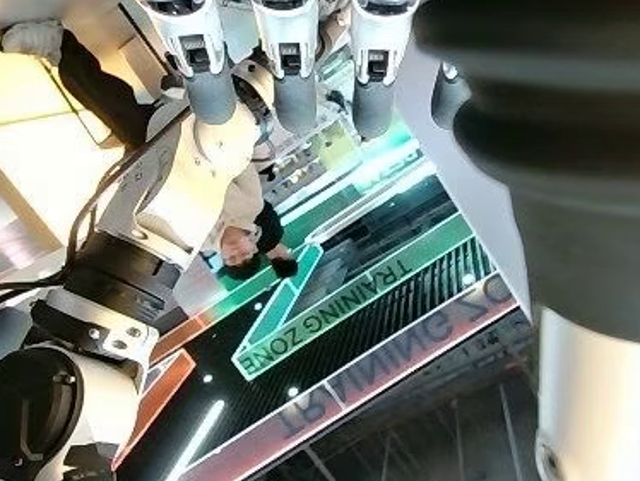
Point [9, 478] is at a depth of 0.296 meters.
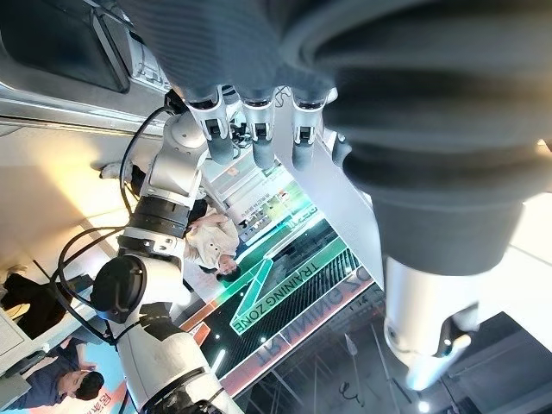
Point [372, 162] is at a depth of 0.068 meters.
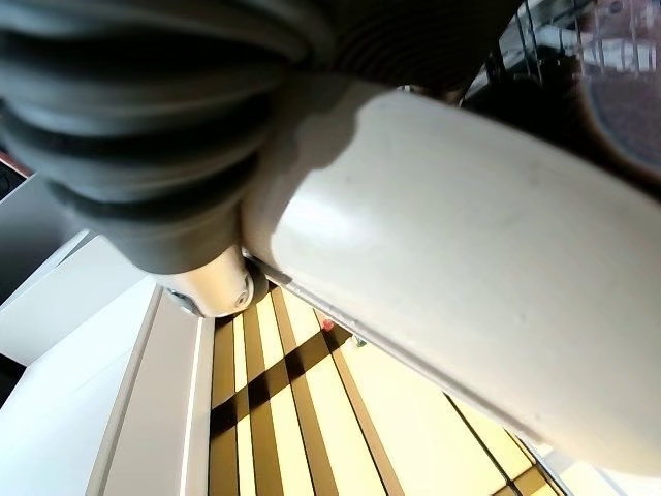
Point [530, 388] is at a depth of 0.075 meters.
